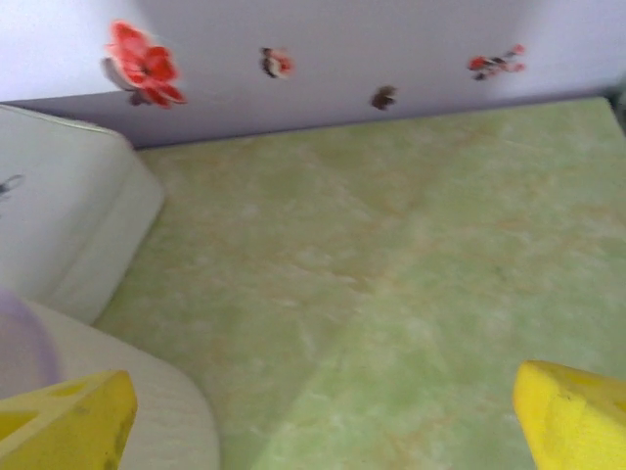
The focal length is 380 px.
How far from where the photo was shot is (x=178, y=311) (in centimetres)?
43.1

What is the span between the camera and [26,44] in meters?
0.413

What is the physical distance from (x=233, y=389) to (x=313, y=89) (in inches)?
14.31

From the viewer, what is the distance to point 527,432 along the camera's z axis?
89 mm

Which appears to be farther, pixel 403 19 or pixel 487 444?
pixel 403 19

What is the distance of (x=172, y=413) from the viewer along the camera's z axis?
305mm

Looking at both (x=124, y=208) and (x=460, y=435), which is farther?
(x=124, y=208)

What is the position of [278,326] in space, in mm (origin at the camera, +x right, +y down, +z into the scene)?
(-40, 98, 410)

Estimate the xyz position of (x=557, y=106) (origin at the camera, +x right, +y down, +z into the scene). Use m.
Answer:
(0.313, -0.167, 0.488)

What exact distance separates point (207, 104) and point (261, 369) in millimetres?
338

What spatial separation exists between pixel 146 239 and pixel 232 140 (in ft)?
0.577

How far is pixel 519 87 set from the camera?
1.605 feet

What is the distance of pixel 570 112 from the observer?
482 millimetres

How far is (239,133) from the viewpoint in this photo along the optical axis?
1.790 ft

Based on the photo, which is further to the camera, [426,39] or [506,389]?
[426,39]

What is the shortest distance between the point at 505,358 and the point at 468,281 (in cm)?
8.3

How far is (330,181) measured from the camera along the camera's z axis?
0.480 metres
